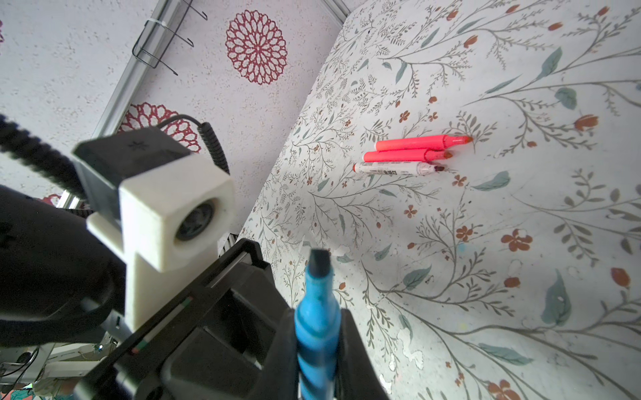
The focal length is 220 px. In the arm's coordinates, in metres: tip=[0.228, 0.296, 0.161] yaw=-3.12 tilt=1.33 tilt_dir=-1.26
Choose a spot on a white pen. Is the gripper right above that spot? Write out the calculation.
White pen: pixel (417, 168)
Spot straight below the gripper: (465, 356)
Error right in the picture ≈ 0.026 m (measured parallel to the ground, though from here the point appears left of the landing spot)
Error up in the picture ≈ 0.155 m
Picture right, in the arm's axes = (cos(yaw), sin(yaw)) = (cos(-3.12), sin(-3.12)) = (-1.000, -0.022)
Picture up, in the arm's axes = (-sin(yaw), cos(yaw)) = (0.022, -1.000)
Move = error right × picture right + error up × picture up = 0.026 × (-1.000, -0.022) + 0.155 × (0.022, -1.000) = (-0.023, -0.156) m
Target = tip + move = (0.228, 0.296) + (-0.023, -0.156) = (0.205, 0.140) m
Distance to move = √((-0.023)² + (-0.156)²) = 0.158 m
Lined up (within 0.02 m)? 0.158 ≥ 0.02, so no
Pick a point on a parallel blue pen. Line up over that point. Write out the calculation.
Parallel blue pen: pixel (317, 320)
Spot straight below the gripper: (465, 356)
Error right in the picture ≈ 0.026 m (measured parallel to the ground, though from here the point appears left of the landing spot)
Error up in the picture ≈ -0.009 m (measured parallel to the ground, though from here the point appears above the landing spot)
Picture right, in the arm's axes = (cos(yaw), sin(yaw)) = (cos(-3.12), sin(-3.12)) = (-1.000, -0.022)
Picture up, in the arm's axes = (-sin(yaw), cos(yaw)) = (0.022, -1.000)
Move = error right × picture right + error up × picture up = 0.026 × (-1.000, -0.022) + (-0.009) × (0.022, -1.000) = (-0.026, 0.008) m
Target = tip + move = (0.228, 0.296) + (-0.026, 0.008) = (0.202, 0.304) m
Distance to move = √((-0.026)² + 0.008²) = 0.027 m
Lined up before the move (within 0.02 m)? 0.027 ≥ 0.02, so no
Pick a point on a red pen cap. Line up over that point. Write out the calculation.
Red pen cap: pixel (439, 142)
Spot straight below the gripper: (465, 356)
Error right in the picture ≈ 0.056 m (measured parallel to the ground, though from here the point appears left of the landing spot)
Error up in the picture ≈ 0.169 m
Picture right, in the arm's axes = (cos(yaw), sin(yaw)) = (cos(-3.12), sin(-3.12)) = (-1.000, -0.022)
Picture up, in the arm's axes = (-sin(yaw), cos(yaw)) = (0.022, -1.000)
Move = error right × picture right + error up × picture up = 0.056 × (-1.000, -0.022) + 0.169 × (0.022, -1.000) = (-0.052, -0.170) m
Target = tip + move = (0.228, 0.296) + (-0.052, -0.170) = (0.176, 0.126) m
Distance to move = √((-0.052)² + (-0.170)²) = 0.178 m
Lined up before the move (within 0.02 m)? 0.178 ≥ 0.02, so no
